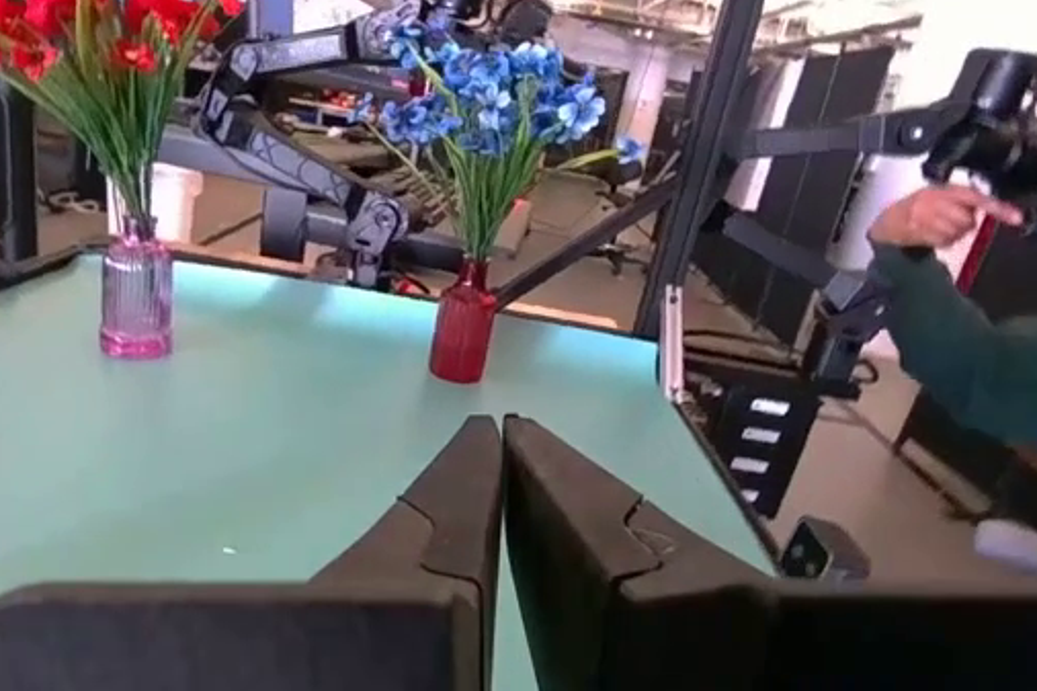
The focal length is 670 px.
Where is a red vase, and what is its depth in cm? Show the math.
Position in the image: (466, 308)
Edges: (453, 382), (475, 261)
Size in the image = √((475 − 453)² + (382 − 261)²) = 123 px
True size ≈ 12.5 cm
Distance = focal length × true size / size in the image = 670 × 12.5 / 123 = 68.1 cm
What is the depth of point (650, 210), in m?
0.782
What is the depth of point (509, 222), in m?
0.890
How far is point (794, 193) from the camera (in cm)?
404.1
